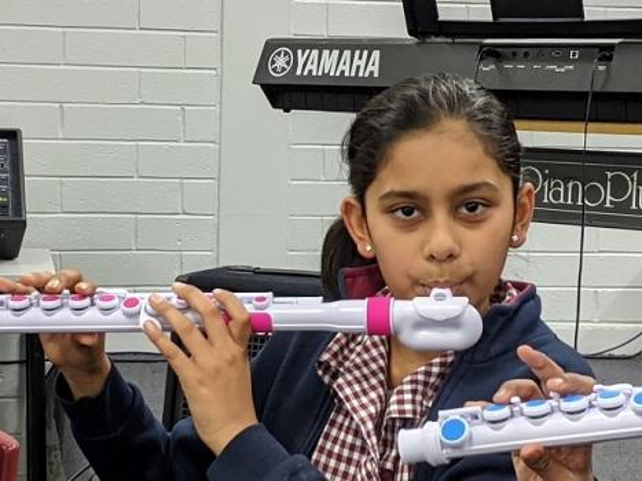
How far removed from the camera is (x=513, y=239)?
1543 millimetres

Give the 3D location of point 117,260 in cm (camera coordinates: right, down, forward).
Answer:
(-62, 6, 456)

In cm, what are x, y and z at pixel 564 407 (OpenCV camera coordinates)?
(19, 13, 116)

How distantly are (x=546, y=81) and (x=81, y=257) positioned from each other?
2467mm

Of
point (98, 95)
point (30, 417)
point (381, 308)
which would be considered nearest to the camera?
point (381, 308)

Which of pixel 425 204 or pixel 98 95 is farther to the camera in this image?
pixel 98 95

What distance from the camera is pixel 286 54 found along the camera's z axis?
2629mm

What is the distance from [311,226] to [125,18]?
857mm

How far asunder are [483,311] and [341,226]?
0.94ft

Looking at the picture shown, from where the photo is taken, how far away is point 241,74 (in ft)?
14.7

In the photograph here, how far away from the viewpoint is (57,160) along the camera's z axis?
4.47m

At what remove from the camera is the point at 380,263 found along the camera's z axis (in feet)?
5.01

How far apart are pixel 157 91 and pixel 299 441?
301 centimetres

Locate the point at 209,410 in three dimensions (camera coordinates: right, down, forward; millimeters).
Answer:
(-100, 152, 1339)

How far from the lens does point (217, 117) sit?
4518 mm

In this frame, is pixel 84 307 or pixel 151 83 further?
pixel 151 83

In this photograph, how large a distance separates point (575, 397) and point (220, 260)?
348cm

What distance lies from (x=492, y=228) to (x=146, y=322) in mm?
368

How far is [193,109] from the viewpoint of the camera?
4.51m

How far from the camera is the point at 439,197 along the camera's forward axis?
1.49 meters

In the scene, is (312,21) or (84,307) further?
(312,21)

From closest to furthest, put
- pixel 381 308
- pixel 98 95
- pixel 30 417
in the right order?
pixel 381 308
pixel 30 417
pixel 98 95

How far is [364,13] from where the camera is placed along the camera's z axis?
14.9 ft
